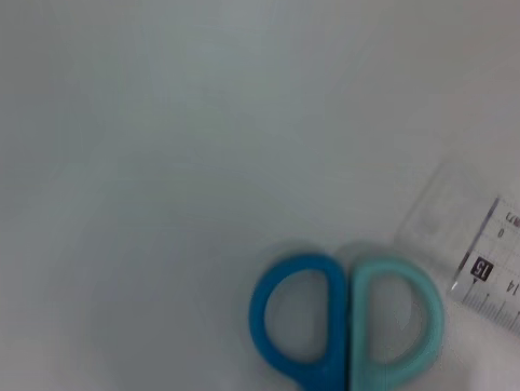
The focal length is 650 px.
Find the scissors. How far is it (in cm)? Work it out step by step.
Location: (324, 378)
Opposite edges: (250, 329), (442, 329)
Size in pixels = 442 - 250 = 192 px
Actual size ≈ 5.3 cm
Distance from the camera = focal length × actual size / size in pixels = 650 × 5.3 / 192 = 17.9 cm
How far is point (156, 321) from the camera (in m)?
0.18
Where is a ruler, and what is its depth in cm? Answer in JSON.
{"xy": [492, 283], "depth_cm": 17.6}
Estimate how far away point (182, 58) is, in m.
0.18
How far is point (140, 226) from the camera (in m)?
0.18
